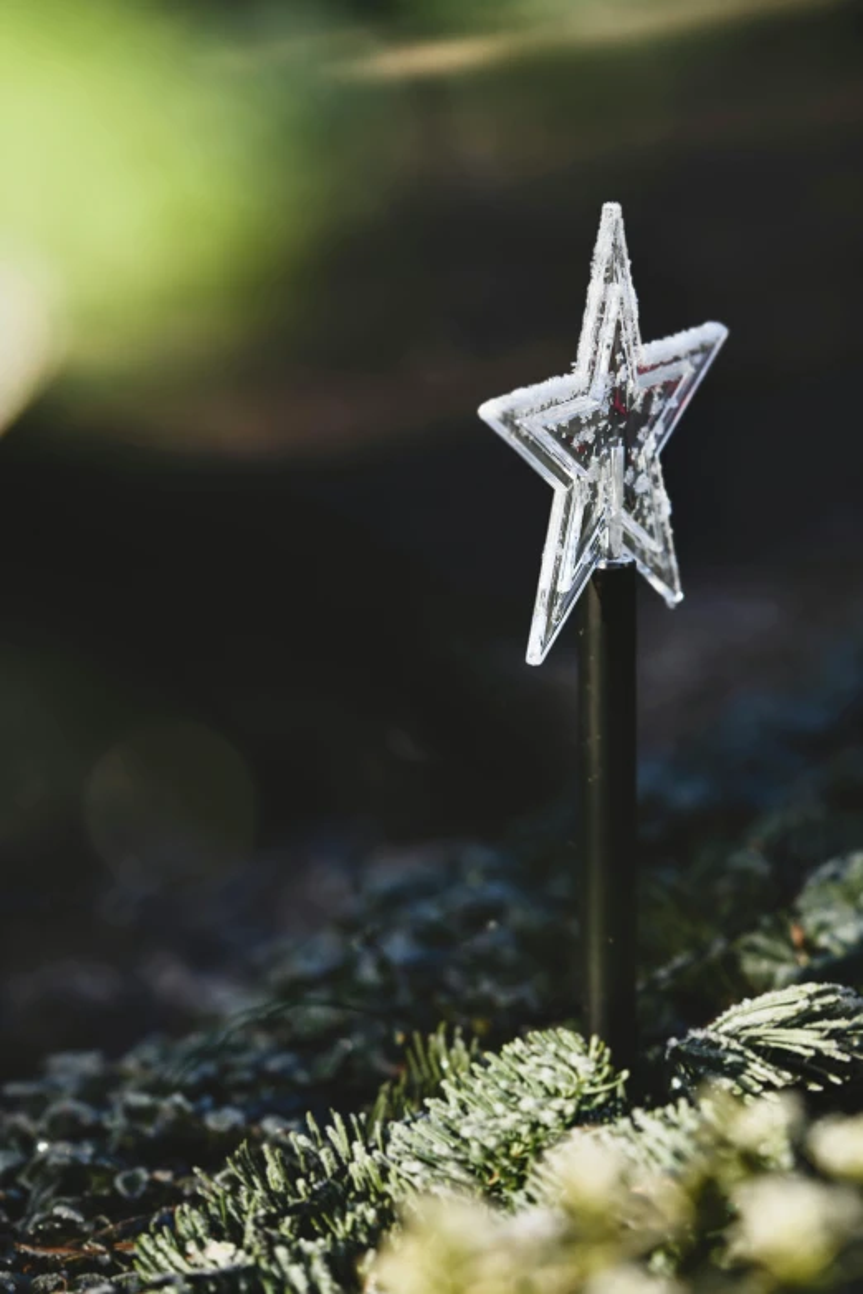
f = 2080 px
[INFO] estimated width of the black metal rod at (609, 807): 0.4 in
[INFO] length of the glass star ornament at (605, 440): 3.8 in
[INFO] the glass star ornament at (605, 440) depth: 17.2 in
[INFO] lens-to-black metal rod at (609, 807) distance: 17.4 in
